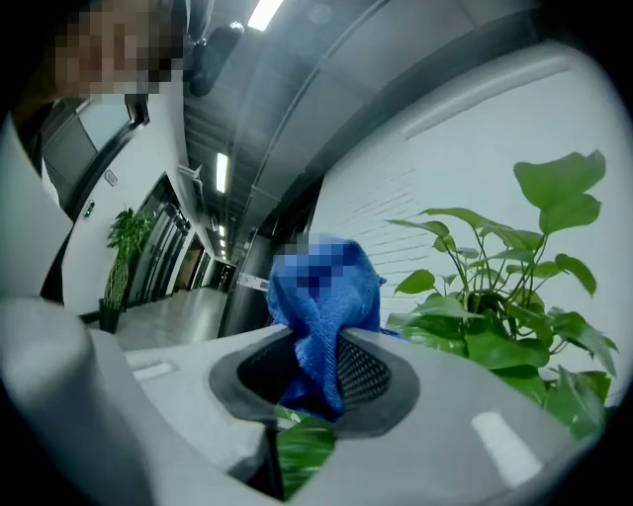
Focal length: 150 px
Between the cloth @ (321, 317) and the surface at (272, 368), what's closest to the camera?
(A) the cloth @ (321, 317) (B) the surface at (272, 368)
(B) the surface at (272, 368)
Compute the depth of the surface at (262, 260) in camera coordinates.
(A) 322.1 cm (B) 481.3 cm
(A) 322.1 cm
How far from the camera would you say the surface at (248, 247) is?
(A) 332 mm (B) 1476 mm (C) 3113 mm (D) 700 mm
(C) 3113 mm
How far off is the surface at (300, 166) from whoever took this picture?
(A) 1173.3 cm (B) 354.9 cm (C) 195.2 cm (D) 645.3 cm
(C) 195.2 cm
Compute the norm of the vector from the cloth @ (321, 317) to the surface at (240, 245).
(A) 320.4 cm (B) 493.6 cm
(B) 493.6 cm
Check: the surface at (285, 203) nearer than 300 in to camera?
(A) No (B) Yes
(B) Yes
